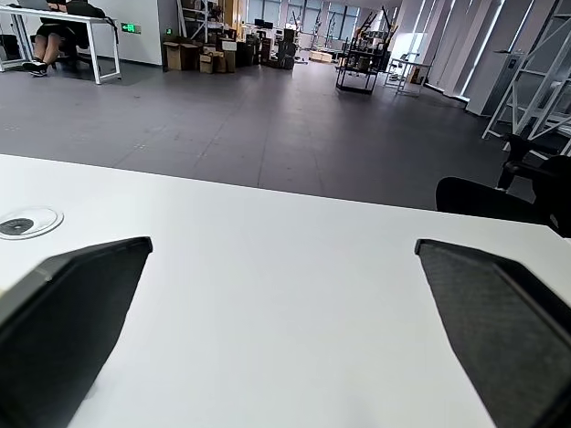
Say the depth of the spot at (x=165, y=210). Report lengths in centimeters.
33.4
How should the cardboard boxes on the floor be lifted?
Support each box from underneath with both hands.
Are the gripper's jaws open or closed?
Open
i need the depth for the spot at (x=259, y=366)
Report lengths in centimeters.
19.5
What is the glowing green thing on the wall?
A lit sign
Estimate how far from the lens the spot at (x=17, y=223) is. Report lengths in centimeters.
27.7
